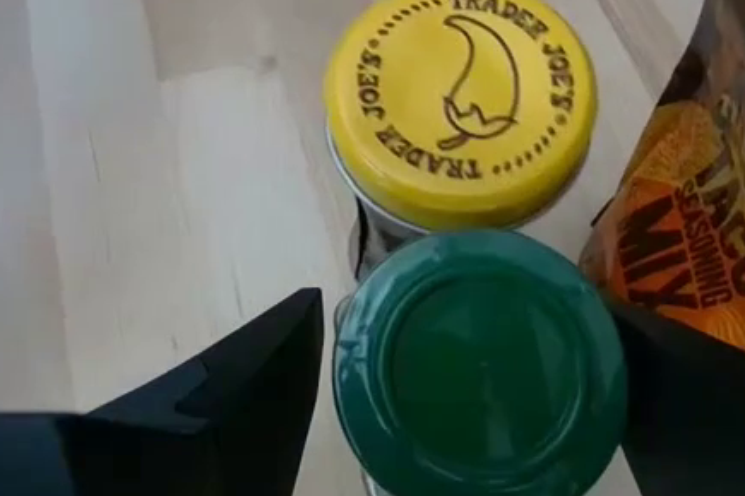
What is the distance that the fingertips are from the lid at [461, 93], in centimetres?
My estimate: 4.4 cm.
